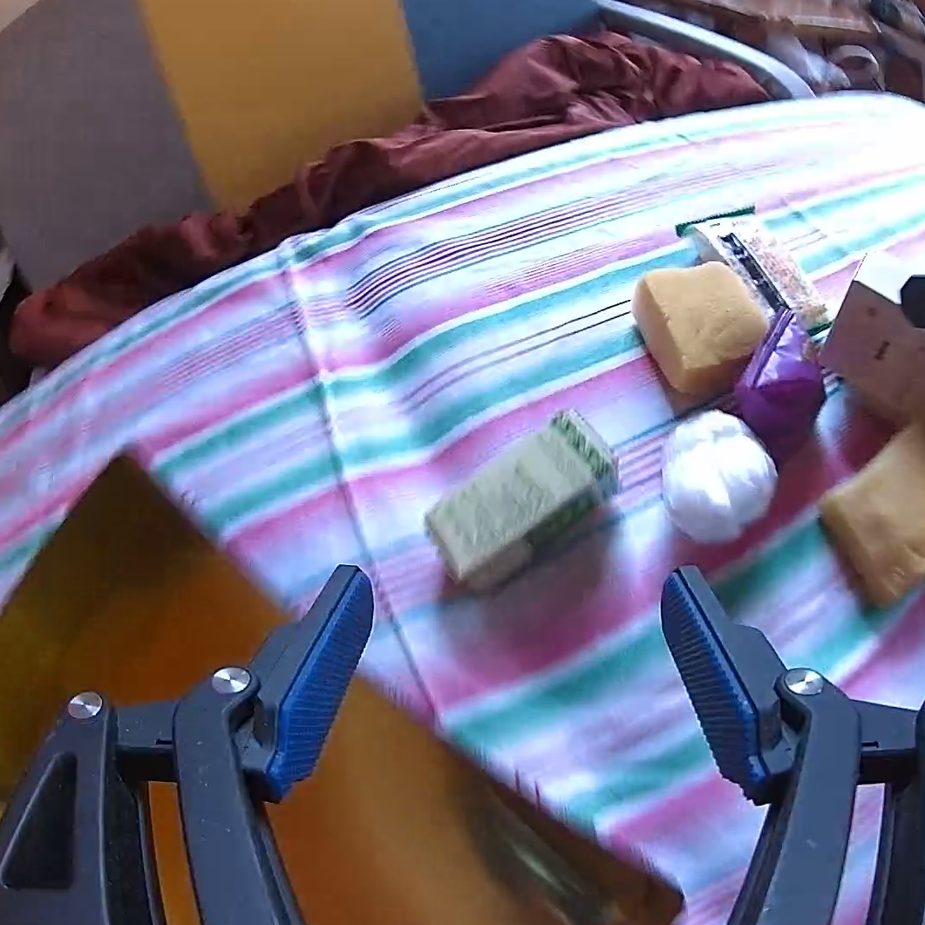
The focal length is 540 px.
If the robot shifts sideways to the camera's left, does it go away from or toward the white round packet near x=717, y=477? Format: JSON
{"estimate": "away from"}
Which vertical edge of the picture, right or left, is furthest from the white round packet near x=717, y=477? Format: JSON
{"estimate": "left"}
